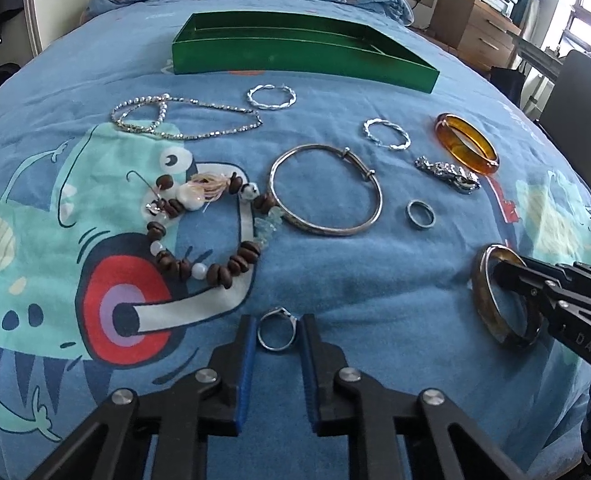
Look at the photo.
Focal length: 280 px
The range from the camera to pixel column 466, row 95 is 14 inches.
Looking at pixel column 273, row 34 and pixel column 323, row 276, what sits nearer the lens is pixel column 323, row 276.
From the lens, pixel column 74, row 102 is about 7 inches away.
